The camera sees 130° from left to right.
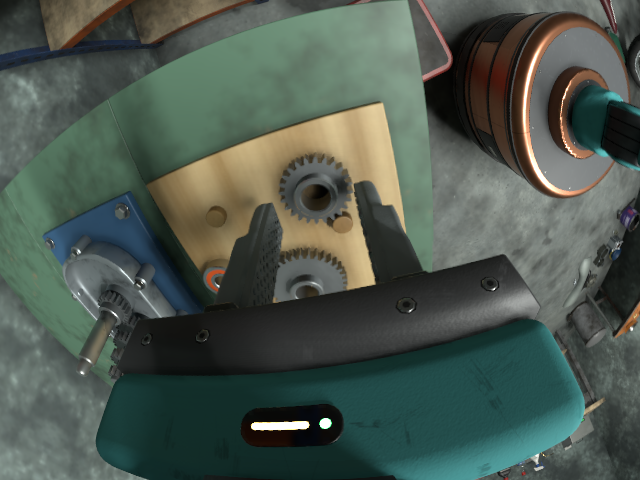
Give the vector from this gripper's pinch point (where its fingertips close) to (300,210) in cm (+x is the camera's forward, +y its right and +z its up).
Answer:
(1.3, -1.0, 0.0)

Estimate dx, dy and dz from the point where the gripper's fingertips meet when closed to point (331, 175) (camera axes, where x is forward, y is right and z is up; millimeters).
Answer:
(9, 9, 20)

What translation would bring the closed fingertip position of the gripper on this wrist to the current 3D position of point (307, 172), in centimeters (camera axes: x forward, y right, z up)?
(0.8, -0.5, 2.2)

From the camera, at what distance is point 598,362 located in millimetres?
1578

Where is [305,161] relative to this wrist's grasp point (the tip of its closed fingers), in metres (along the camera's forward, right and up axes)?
(0.004, -0.006, 0.027)

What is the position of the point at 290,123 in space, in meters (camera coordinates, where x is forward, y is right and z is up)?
(0.158, -0.018, 0.070)

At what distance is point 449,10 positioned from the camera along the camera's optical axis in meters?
0.69

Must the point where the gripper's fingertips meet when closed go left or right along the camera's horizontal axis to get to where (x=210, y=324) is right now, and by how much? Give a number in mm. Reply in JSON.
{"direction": "left", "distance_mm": 27}

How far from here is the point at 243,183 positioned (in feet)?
0.56

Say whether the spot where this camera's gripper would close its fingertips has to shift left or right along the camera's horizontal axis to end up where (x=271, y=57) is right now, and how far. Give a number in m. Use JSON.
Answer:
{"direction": "left", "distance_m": 0.025}

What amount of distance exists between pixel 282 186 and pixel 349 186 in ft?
0.14

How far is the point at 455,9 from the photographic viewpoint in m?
0.69

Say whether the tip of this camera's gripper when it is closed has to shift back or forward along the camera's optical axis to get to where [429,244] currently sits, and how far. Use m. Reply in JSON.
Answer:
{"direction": "forward", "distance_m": 0.062}

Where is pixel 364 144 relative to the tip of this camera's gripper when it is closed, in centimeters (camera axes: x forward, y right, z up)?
(0.7, 2.8, 3.9)

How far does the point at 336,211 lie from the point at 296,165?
1.53 inches

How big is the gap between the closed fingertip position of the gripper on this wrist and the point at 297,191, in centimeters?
1.6

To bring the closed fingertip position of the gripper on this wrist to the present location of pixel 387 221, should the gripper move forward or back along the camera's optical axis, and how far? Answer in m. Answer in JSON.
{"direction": "back", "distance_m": 0.045}

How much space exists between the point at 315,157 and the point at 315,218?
0.133 ft

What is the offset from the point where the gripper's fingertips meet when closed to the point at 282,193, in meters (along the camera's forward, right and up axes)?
(0.015, -0.021, 0.011)

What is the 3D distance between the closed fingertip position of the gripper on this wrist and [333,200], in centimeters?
1.5
